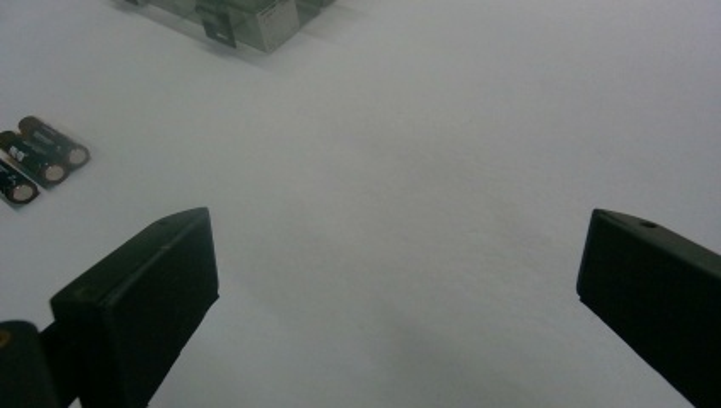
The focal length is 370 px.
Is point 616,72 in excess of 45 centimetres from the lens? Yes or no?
No
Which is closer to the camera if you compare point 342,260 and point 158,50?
Point 342,260
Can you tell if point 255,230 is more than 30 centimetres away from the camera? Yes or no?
No
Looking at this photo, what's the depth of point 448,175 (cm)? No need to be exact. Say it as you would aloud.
Twenty centimetres
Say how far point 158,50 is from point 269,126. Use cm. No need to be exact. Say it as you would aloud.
Thirteen centimetres
